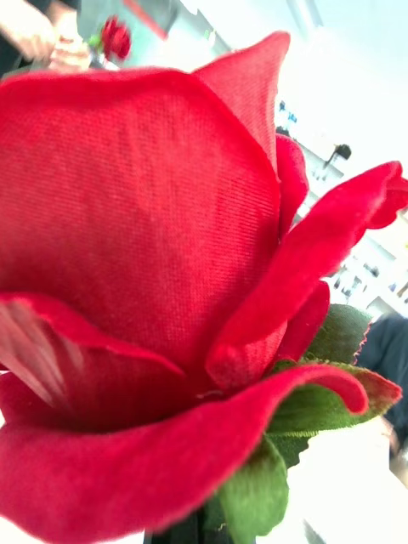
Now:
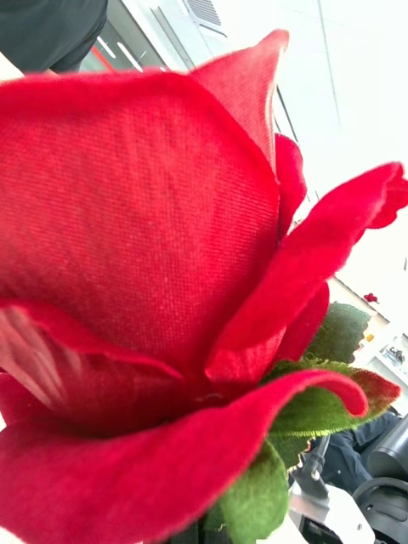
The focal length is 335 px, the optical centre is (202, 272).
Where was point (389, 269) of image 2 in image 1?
out of view
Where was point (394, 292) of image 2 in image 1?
out of view
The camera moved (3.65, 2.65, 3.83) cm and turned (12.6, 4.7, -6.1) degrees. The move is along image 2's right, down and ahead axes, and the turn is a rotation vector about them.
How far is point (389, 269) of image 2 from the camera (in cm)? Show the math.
Match in image 1: out of view, so can't triangulate
Depth by eye ≈ 558.0 cm
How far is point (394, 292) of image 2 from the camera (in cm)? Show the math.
Match in image 1: out of view, so can't triangulate
Depth by eye ≈ 539.7 cm
